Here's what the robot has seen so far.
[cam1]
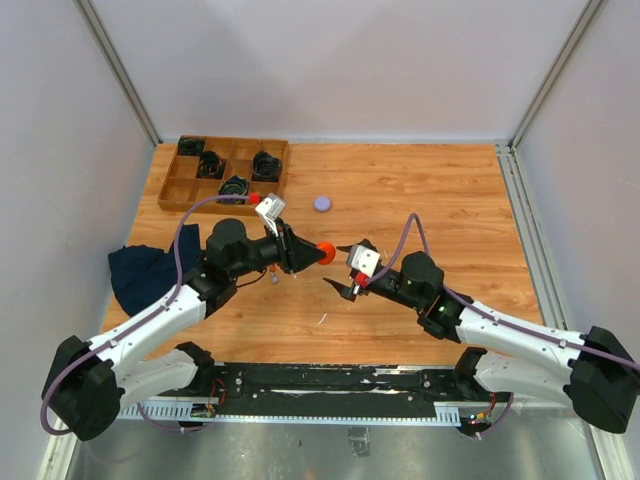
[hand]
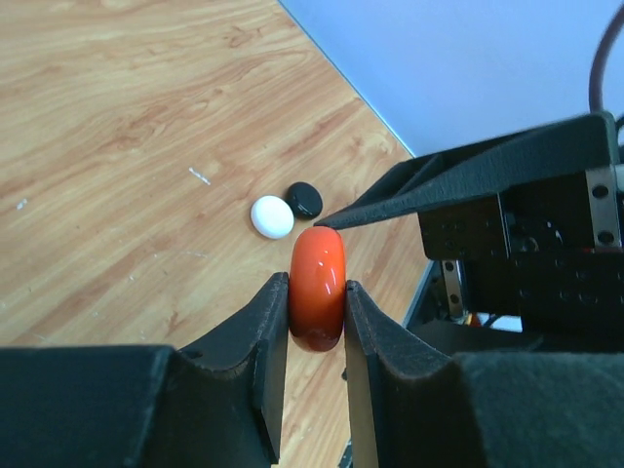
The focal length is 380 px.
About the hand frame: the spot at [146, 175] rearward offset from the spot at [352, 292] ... 0.243 m
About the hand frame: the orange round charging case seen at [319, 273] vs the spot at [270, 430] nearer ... the spot at [270, 430]
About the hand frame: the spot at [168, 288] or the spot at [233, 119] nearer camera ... the spot at [168, 288]
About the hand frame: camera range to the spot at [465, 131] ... 0.714 m
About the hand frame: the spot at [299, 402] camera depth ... 0.361 m
